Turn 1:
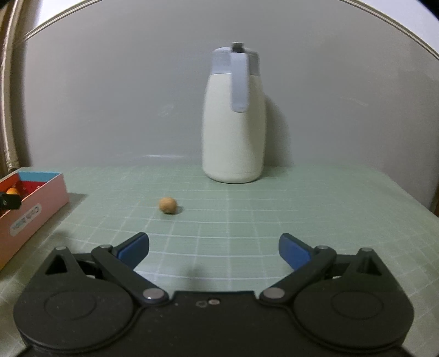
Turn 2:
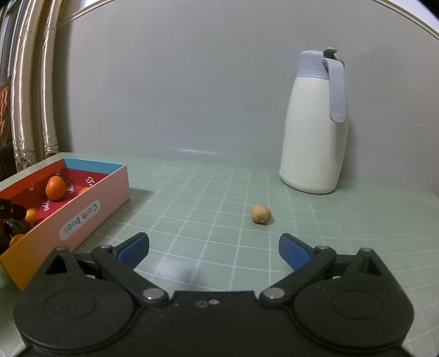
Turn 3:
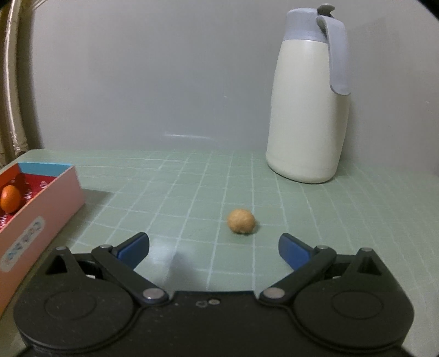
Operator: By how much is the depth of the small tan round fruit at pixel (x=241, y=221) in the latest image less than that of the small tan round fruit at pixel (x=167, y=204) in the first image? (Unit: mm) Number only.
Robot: 99
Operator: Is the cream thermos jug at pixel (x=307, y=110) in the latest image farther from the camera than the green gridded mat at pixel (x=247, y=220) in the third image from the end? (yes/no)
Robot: No
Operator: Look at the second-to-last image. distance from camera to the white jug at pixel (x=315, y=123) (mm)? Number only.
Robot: 310
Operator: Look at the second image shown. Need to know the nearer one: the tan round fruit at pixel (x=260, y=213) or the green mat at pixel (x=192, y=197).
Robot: tan round fruit
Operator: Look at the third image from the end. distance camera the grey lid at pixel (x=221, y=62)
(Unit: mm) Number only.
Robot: 332
